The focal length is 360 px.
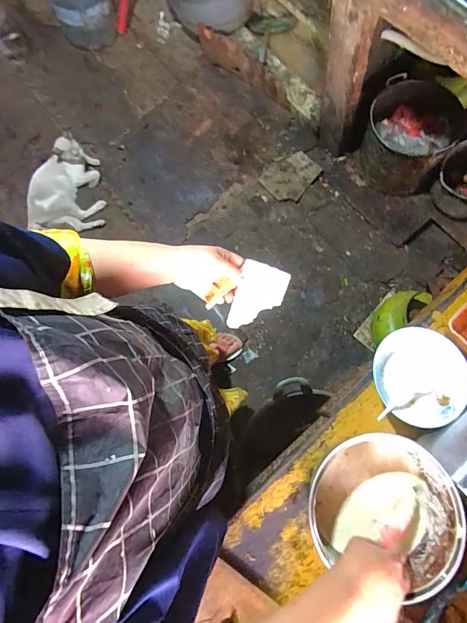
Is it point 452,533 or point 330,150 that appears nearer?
point 452,533

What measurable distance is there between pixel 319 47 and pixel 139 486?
2026mm

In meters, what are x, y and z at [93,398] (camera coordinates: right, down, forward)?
(-0.089, 0.055, 0.243)

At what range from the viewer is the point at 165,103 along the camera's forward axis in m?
1.612

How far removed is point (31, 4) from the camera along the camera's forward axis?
5.270ft

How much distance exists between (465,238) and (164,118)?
4.377 feet

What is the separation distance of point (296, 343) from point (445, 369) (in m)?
0.721

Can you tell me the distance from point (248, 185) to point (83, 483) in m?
1.409

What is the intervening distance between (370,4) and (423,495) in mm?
1107

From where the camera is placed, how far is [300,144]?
4.985ft

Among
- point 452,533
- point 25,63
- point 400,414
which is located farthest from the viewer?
point 25,63

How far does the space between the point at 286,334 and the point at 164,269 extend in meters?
0.905

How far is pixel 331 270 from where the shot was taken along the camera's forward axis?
4.618 feet

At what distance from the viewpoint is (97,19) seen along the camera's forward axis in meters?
1.585

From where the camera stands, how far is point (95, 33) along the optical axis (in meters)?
1.635

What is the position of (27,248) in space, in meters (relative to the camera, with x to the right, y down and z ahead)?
(-0.176, -0.055, 0.320)

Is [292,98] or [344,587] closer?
[344,587]

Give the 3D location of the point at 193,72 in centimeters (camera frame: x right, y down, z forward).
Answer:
(-16.7, -103.0, 151.8)

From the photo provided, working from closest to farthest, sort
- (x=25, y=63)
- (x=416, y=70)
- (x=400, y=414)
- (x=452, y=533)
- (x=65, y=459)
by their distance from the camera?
(x=65, y=459), (x=452, y=533), (x=400, y=414), (x=416, y=70), (x=25, y=63)

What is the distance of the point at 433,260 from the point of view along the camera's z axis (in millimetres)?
1425

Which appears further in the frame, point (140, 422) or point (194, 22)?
point (194, 22)

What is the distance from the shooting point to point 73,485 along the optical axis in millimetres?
221

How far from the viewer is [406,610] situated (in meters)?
0.553
